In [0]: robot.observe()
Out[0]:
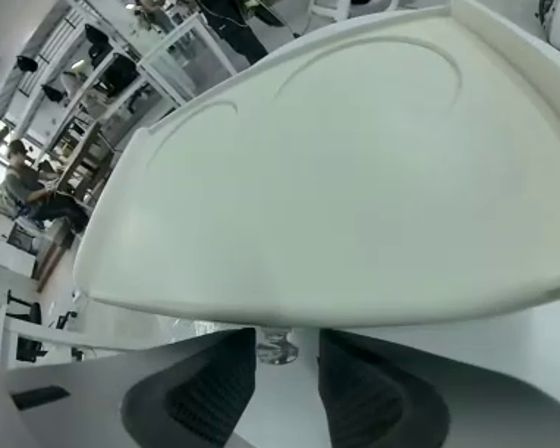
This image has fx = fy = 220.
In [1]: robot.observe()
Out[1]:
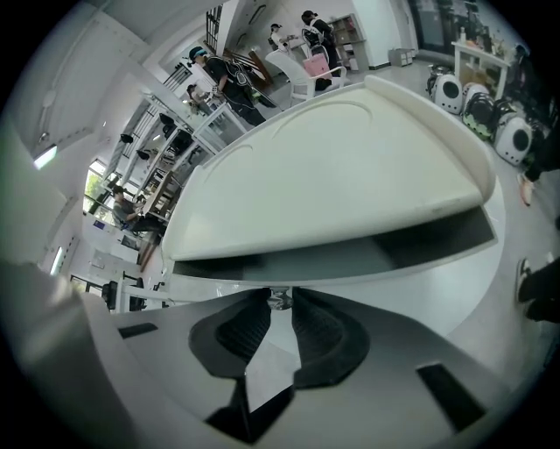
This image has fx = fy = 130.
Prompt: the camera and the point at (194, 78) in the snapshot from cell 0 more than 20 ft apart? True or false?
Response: False.

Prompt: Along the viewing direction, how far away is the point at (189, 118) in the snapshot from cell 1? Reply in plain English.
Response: Seen from the camera, the point at (189, 118) in the snapshot from cell 1 lies at a depth of 4.6 ft.

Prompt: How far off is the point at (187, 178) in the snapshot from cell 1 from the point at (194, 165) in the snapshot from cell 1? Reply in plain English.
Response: The real-world distance between the point at (194, 165) in the snapshot from cell 1 and the point at (187, 178) in the snapshot from cell 1 is approximately 1.2 ft.

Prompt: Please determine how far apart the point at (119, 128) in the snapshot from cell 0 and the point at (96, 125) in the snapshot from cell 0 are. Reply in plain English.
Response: distance from the point at (119, 128) in the snapshot from cell 0 to the point at (96, 125) in the snapshot from cell 0 is roughly 3.6 ft

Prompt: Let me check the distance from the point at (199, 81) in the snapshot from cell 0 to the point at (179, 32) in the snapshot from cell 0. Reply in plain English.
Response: In the real scene, the point at (199, 81) in the snapshot from cell 0 and the point at (179, 32) in the snapshot from cell 0 are separated by 5.0 ft, point to point.

